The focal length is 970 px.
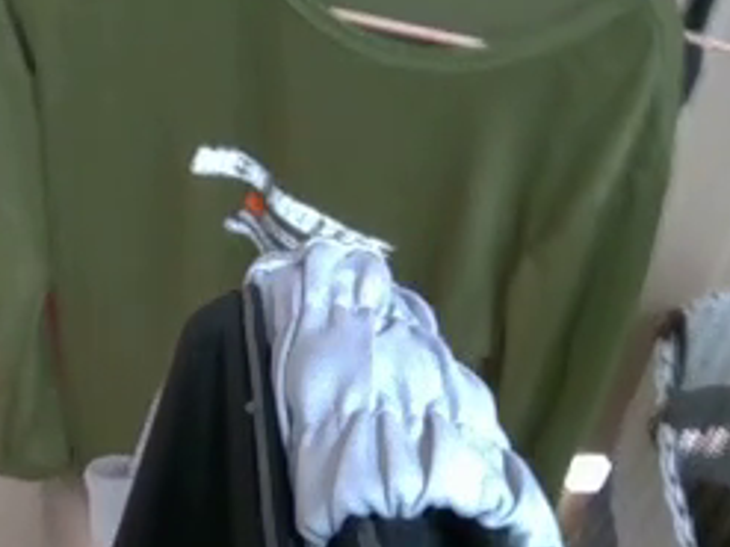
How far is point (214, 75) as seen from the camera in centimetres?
59.1

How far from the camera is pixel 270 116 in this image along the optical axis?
599mm

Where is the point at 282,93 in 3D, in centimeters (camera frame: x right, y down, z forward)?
(-5.1, -10.7, 58.7)

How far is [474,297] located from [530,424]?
111mm

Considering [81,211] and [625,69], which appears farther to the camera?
[81,211]

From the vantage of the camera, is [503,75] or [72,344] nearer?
[503,75]

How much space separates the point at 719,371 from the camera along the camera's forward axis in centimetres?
123.4

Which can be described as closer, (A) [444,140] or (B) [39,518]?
(A) [444,140]

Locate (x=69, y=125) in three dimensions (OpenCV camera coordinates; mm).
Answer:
(-198, -100, 636)

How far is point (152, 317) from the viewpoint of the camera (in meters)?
0.71

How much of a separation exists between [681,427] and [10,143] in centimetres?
93.0

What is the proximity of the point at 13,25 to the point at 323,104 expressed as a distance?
210mm

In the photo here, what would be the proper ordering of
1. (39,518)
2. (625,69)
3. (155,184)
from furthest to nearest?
(39,518) → (155,184) → (625,69)

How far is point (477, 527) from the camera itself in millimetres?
94

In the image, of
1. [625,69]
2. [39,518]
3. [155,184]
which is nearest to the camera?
[625,69]

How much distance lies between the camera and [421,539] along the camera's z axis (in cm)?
9.2

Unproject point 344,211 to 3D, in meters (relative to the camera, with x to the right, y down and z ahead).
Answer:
(-0.015, -0.039, 0.618)

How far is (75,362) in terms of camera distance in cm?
76.1

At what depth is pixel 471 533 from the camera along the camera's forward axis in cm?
9.4

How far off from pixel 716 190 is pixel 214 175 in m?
0.77

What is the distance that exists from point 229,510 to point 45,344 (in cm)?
70.7

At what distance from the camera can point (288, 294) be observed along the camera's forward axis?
0.12 metres

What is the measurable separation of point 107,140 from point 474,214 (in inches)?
9.57
